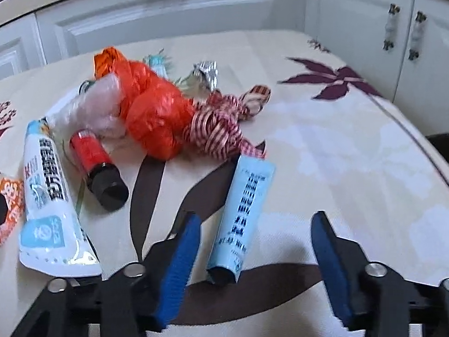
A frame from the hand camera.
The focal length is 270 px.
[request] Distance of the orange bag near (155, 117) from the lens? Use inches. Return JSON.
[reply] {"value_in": 6.2}
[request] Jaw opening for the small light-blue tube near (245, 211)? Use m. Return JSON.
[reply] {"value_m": 0.017}
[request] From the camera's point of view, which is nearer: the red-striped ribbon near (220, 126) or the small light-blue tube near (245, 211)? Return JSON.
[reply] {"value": "small light-blue tube"}
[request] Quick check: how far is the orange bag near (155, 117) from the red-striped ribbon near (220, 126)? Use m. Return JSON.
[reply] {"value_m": 0.041}
